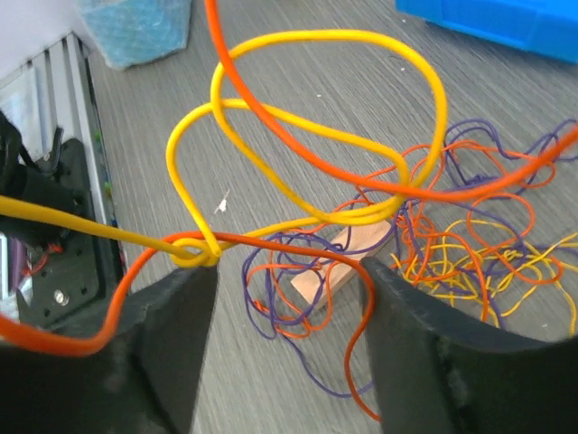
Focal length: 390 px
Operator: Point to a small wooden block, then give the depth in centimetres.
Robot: x=367, y=237, 26.0 centimeters
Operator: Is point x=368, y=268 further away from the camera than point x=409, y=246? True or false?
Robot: false
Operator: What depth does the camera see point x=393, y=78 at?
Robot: Roughly 32.4 centimeters from the viewpoint.
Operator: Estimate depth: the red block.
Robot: No red block in view, so I can't say.
